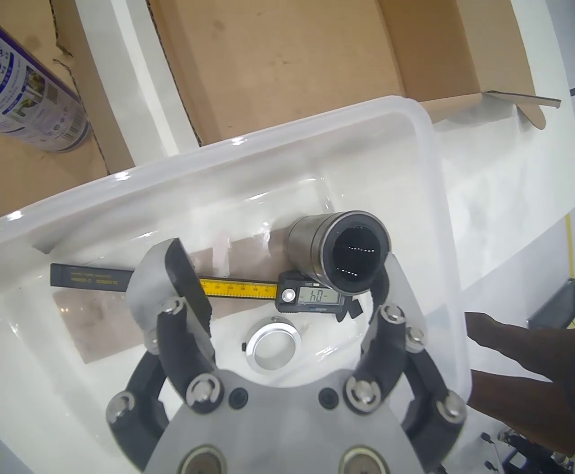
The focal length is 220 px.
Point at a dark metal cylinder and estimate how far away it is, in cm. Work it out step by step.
Location: (356, 246)
Opposite edges: (319, 281), (355, 210)
Apparent span = sqrt((355 - 319)**2 + (281 - 210)**2) = 80 px
Actual span ~ 4.7 cm
Distance = focal length * actual span / apparent span = 220 * 4.7 / 80 = 12.9 cm
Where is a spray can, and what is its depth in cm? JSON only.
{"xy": [59, 112], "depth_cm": 10.6}
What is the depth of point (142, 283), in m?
0.094
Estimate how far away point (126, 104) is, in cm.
15.0
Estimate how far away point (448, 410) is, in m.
0.063
